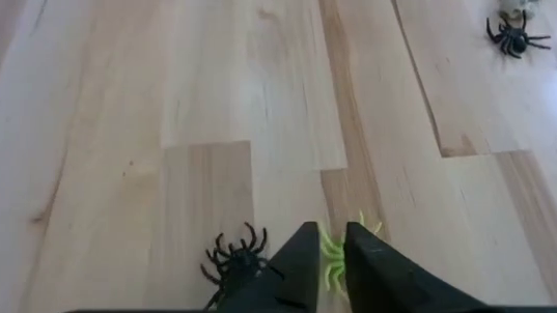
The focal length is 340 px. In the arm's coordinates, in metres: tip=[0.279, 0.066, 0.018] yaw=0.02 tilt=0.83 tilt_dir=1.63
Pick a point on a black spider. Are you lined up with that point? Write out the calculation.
Black spider: at (232, 257)
Going straight down, the gripper lands at: (335, 263)
Gap right in the picture ≈ -0.041 m
Gap up in the picture ≈ 0.002 m
Picture right, in the arm's axes = (cos(yaw), sin(yaw)) = (cos(0.02), sin(0.02)) = (1.000, 0.020)
Picture up, in the arm's axes = (-sin(yaw), cos(yaw)) = (-0.020, 1.000)
Move = gap right · picture right + gap up · picture up = -0.041 · (1.000, 0.020) + 0.002 · (-0.020, 1.000) = (-0.041, 0.001) m
New position = tip + move = (0.279, 0.066) + (-0.041, 0.001) = (0.238, 0.067) m
Distance to move = √((-0.041)² + 0.001²) = 0.041 m
Lined up (within 0.02 m)? 0.041 ≥ 0.02, so no
